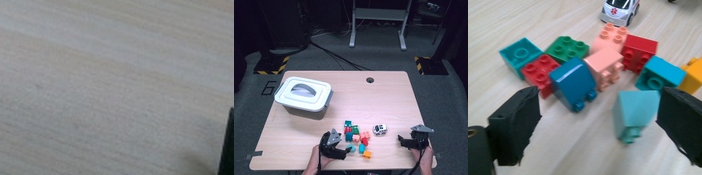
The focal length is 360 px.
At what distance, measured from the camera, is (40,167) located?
100mm

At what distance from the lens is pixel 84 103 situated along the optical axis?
0.11 meters

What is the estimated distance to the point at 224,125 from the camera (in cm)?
12.0

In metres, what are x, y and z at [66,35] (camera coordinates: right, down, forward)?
(-0.018, -0.019, 0.126)

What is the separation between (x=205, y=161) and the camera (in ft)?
0.37

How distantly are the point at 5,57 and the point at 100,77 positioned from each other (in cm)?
3.3

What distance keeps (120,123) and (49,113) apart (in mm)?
22

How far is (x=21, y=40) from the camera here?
12.1 centimetres

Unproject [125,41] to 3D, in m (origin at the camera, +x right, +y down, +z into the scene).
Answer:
(0.002, -0.016, 0.129)

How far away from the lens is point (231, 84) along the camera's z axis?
0.422 feet

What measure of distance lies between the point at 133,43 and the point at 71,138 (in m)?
0.04

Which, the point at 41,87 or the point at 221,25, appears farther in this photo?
the point at 221,25

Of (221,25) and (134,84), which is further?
(221,25)

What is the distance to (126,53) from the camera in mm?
127

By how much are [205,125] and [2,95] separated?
6.4 cm

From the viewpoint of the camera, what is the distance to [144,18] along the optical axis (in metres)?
0.14

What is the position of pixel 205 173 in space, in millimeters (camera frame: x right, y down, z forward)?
(25, 25, 110)

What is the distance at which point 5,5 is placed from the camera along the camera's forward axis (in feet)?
0.42
